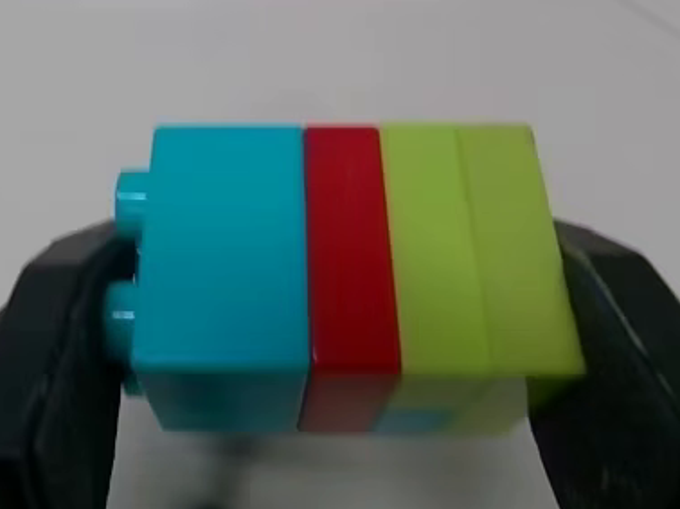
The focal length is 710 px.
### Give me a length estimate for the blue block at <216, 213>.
About 0.038 metres, I think.

